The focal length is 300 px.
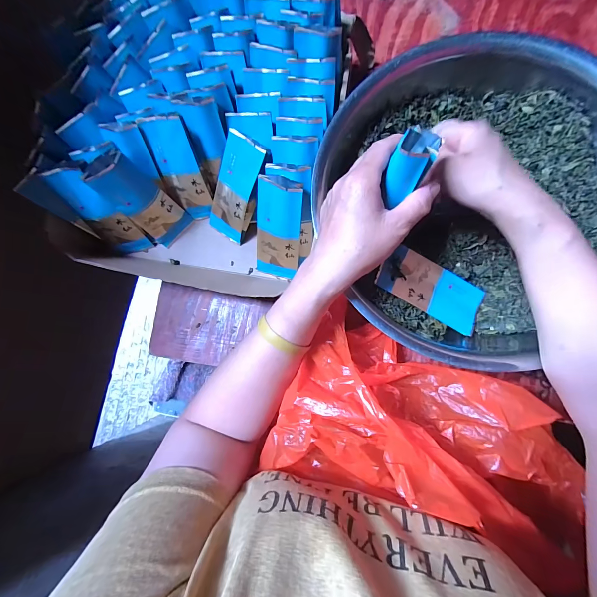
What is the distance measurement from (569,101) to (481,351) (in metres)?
0.279

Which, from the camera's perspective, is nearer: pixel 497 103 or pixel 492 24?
pixel 497 103

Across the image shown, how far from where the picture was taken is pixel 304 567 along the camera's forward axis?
0.196 metres

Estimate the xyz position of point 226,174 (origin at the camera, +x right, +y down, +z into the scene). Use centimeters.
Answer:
(-8.8, -15.2, 37.3)

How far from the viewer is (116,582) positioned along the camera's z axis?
0.580 ft

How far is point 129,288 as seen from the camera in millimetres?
678

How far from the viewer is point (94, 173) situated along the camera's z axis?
318mm

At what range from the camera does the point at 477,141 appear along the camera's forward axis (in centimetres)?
26.8

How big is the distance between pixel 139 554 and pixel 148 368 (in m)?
0.944

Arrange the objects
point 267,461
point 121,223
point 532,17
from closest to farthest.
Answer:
point 267,461, point 121,223, point 532,17

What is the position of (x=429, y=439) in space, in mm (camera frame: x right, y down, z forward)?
(114, 122, 264)

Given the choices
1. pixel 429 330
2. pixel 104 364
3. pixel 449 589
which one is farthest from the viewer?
pixel 104 364

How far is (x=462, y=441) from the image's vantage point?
0.293 m

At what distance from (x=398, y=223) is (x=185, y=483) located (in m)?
0.272

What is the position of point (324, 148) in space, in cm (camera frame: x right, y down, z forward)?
(2.7, -15.6, 31.7)

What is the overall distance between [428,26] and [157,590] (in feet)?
2.186

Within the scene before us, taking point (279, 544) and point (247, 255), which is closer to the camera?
point (279, 544)

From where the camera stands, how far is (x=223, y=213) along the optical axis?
0.400m

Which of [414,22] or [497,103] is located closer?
[497,103]

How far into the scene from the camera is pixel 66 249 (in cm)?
39.3

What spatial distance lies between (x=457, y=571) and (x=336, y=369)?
0.530ft

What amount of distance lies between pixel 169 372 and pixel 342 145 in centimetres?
79.9

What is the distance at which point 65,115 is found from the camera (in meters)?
0.346
